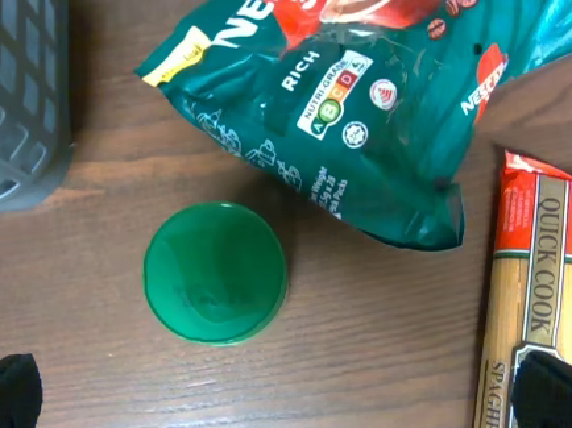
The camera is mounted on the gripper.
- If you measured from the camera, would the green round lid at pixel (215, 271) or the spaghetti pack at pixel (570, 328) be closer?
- The green round lid is closest.
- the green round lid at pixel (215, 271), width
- About 6.5cm across.
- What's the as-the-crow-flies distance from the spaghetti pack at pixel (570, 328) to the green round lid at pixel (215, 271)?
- About 19.3cm.
